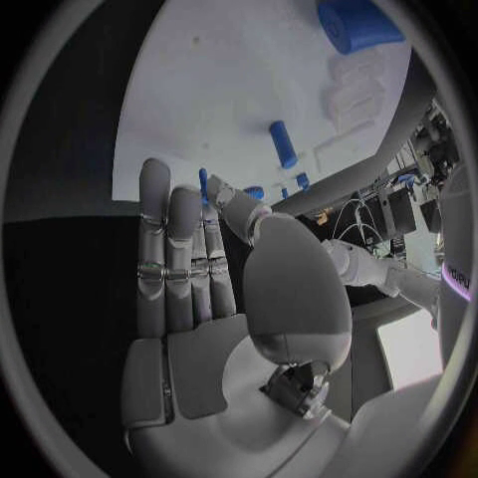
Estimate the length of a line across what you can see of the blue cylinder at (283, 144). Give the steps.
Real size ≈ 4.2 cm
Endpoints: (275, 121), (291, 167)
Apparent size = √((291 − 275)² + (167 − 121)²) = 49 px
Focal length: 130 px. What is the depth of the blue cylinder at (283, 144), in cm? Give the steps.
Distance = focal length × real size ÷ apparent size = 130 × 4.2 ÷ 49 = 11.1 cm
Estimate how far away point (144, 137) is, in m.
0.092
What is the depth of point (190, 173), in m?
0.164
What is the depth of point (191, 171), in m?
0.161
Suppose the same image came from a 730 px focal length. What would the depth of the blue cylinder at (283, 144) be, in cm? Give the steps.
Distance = focal length × real size ÷ apparent size = 730 × 4.2 ÷ 49 = 62.6 cm
